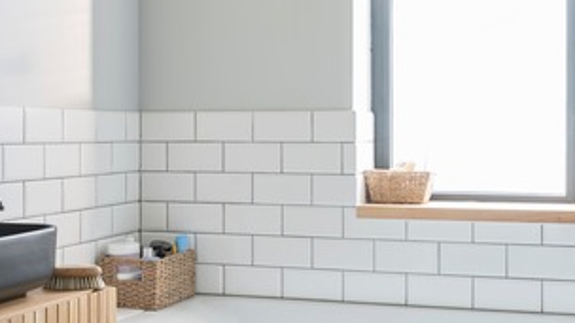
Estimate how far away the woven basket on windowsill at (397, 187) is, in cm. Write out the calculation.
Opposite edges: (364, 186), (431, 186)
Physical size ≈ 23.5 cm
Size in the image = 431 − 364 = 67 px
Focal length ≈ 1040 px
Depth = focal length × physical size / size in the image = 1040 × 23.5 / 67 = 364.8 cm
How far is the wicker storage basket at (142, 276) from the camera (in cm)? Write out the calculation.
Opposite edges: (103, 278), (195, 271)
Physical size ≈ 30.8 cm
Size in the image = √((195 − 103)² + (278 − 271)²) = 92 px
Depth = focal length × physical size / size in the image = 1040 × 30.8 / 92 = 348.2 cm
